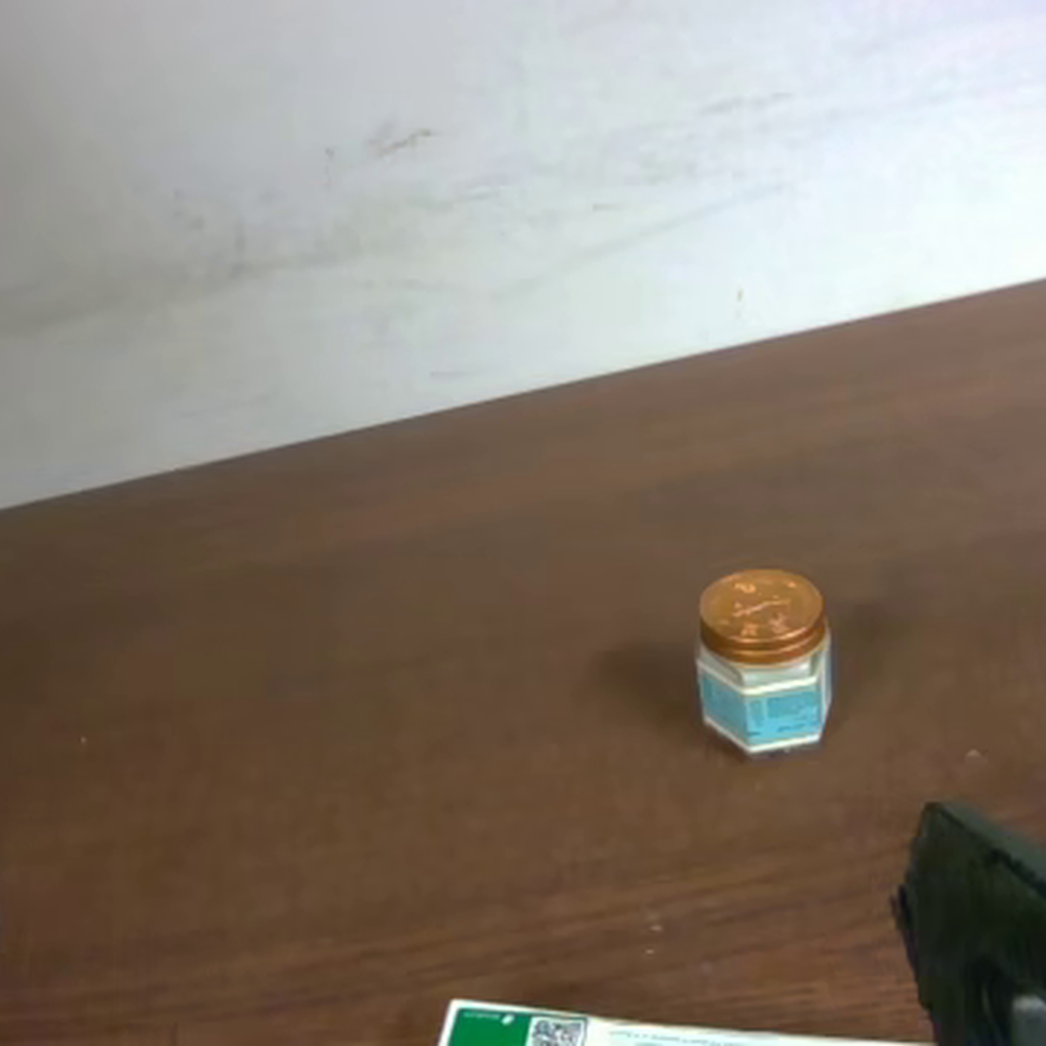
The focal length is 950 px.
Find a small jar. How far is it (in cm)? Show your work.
Position in the image: (765, 695)
Opposite edges: (764, 570), (764, 753)
Span in pixels = 753 - 570 = 183 px
True span ~ 6.1 cm
Depth = focal length * true span / span in pixels = 950 * 6.1 / 183 = 31.7 cm
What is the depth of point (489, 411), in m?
0.616
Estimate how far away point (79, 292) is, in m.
0.591
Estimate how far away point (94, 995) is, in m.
0.298
